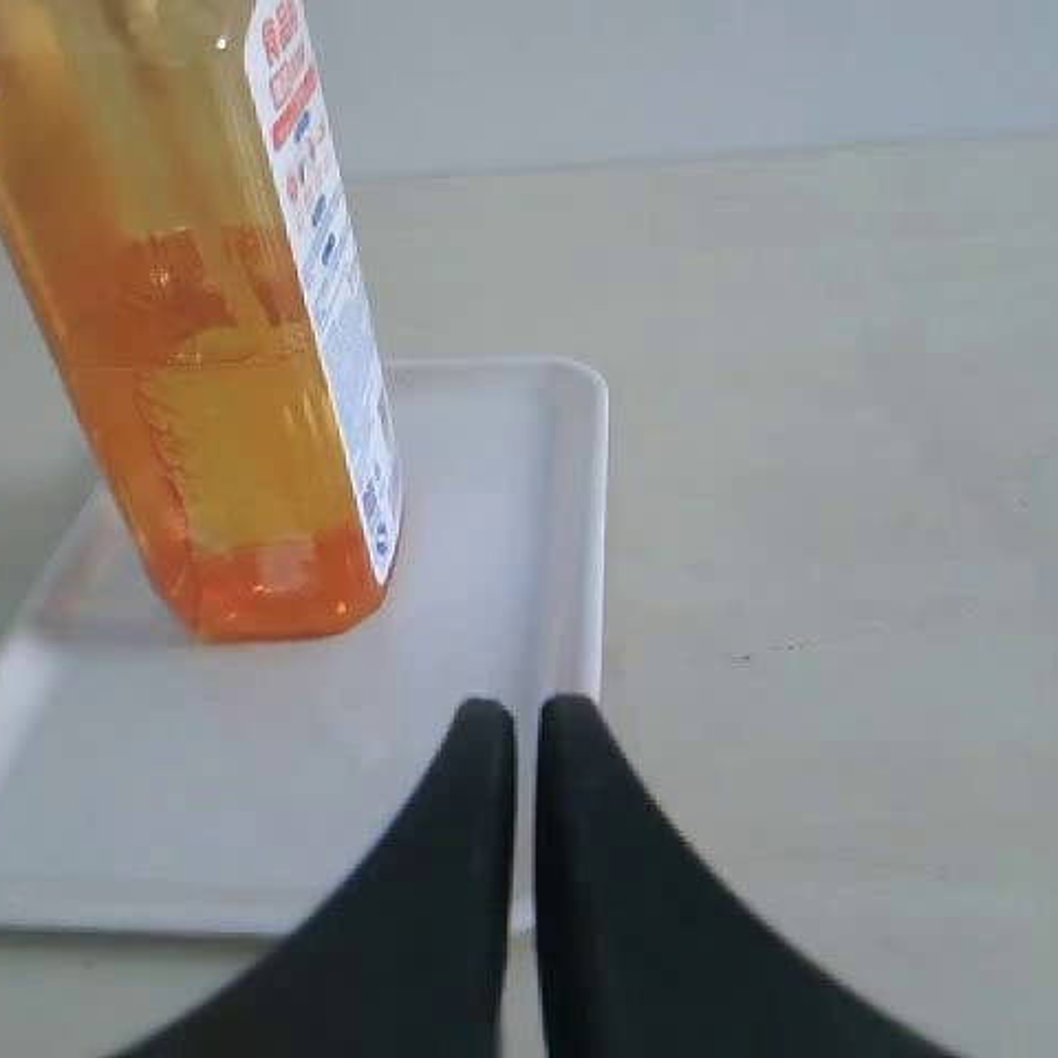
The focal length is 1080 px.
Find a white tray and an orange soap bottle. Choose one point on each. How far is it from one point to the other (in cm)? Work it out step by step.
White tray: at (166, 772), depth ≈ 32.5 cm
Orange soap bottle: at (197, 331), depth ≈ 28.9 cm
Gap in the image plane ≈ 12.8 cm
Depth gap = 32.5 - 28.9 = 3.6 cm
Distance = √(gap in the image plane² + depth gap²) = √(12.8² + 3.6²) = 13.3 cm
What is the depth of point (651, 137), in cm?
64.4
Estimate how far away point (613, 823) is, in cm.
8.7
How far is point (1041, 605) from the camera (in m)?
0.35
